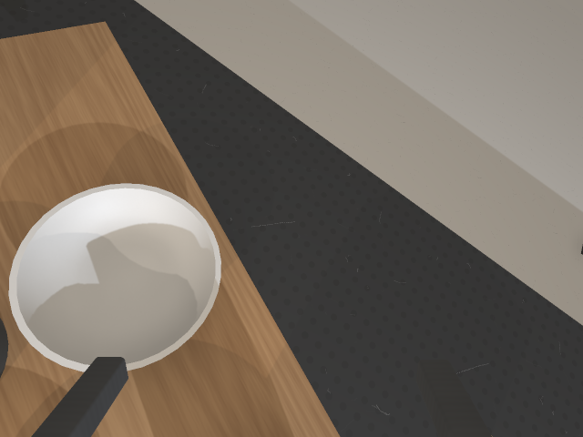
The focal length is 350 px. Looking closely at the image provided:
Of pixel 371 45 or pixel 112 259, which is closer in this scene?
pixel 112 259

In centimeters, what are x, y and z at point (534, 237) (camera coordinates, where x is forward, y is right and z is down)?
(134.4, 93.4, 7.2)

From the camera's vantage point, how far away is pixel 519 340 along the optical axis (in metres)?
0.247

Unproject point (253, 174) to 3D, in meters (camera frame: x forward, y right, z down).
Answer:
(0.241, -0.026, -0.031)

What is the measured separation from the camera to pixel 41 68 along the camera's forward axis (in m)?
0.229

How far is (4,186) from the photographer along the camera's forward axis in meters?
0.196

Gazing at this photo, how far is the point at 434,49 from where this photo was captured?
5.348ft

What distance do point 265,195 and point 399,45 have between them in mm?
1617

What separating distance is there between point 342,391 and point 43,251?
0.581 feet

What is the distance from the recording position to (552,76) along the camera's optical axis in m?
1.809

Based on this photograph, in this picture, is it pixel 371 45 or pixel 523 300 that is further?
pixel 371 45

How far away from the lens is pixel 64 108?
223 millimetres

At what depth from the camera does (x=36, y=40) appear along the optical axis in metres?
0.236

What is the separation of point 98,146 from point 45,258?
79 millimetres

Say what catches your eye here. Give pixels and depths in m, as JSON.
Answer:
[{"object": "bowl", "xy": [115, 277], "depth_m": 0.190}]

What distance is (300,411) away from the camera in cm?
19.2

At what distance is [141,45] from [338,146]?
105.1 cm
